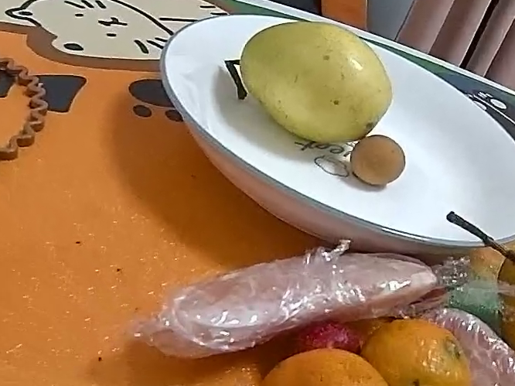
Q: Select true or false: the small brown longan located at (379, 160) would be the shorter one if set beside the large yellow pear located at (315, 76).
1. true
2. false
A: 1.
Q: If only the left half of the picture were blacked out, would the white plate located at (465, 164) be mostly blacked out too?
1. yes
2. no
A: 2.
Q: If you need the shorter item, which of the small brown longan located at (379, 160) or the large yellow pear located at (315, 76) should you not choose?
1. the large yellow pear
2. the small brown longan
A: 1.
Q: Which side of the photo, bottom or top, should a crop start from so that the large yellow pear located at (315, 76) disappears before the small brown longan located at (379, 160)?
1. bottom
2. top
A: 2.
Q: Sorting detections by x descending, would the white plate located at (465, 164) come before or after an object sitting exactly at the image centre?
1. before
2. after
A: 1.
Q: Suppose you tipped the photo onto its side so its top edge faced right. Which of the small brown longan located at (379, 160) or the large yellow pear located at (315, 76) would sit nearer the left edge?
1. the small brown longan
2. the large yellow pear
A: 1.
